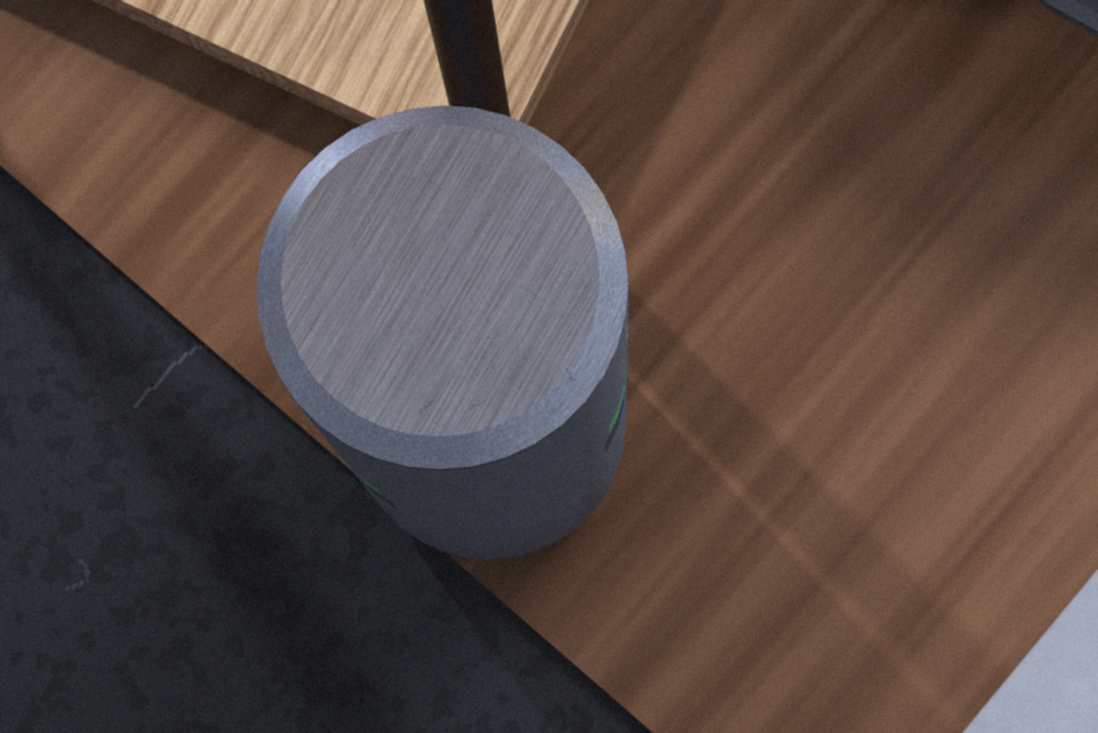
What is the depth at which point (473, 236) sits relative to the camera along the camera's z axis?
0.33m

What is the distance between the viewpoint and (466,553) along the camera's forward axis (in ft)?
1.45

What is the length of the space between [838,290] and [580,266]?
0.476 ft

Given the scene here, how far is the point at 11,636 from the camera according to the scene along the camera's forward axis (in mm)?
457

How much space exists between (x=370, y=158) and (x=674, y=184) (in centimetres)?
14.5

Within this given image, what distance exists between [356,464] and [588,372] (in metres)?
0.05

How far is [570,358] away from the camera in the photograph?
1.067ft

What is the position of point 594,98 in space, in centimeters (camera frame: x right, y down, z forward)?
(0.9, -5.4, 47.1)

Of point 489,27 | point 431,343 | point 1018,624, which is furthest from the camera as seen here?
point 1018,624

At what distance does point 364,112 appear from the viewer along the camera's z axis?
460 mm

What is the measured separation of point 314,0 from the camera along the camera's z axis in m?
0.46

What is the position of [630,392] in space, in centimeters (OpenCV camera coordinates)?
(1.6, 0.5, 46.0)

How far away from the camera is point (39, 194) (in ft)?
1.54

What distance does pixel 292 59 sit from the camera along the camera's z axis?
462 mm

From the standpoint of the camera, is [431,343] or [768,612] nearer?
[431,343]

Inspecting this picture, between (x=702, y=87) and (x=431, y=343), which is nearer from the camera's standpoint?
(x=431, y=343)

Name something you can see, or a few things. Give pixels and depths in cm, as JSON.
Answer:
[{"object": "can", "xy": [455, 324], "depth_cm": 32.7}]
